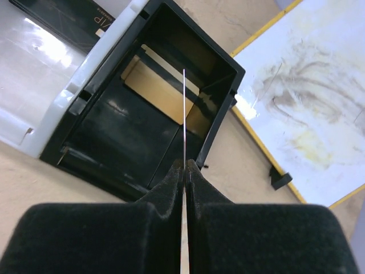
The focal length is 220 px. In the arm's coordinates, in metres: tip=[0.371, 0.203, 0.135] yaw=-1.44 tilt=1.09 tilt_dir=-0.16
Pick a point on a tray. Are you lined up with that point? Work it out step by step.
Tray: at (33, 57)
Going straight down, the gripper lands at: (133, 165)
Offset right in the image ≈ -0.103 m
Offset up in the image ≈ 0.105 m
Image right, in the arm's axes = (cos(yaw), sin(yaw)) = (cos(-1.44), sin(-1.44)) = (0.130, -0.991)
Image up, in the arm's axes = (-sin(yaw), cos(yaw)) = (0.991, 0.130)
Move = offset right × image right + offset up × image up = -0.103 × (0.130, -0.991) + 0.105 × (0.991, 0.130) = (0.091, 0.116) m
New position = tip + move = (0.371, 0.203) + (0.091, 0.116) = (0.462, 0.319) m
Distance to move = √(0.091² + 0.116²) = 0.147 m
Lined up (within 0.02 m)? 0.147 ≥ 0.02, so no
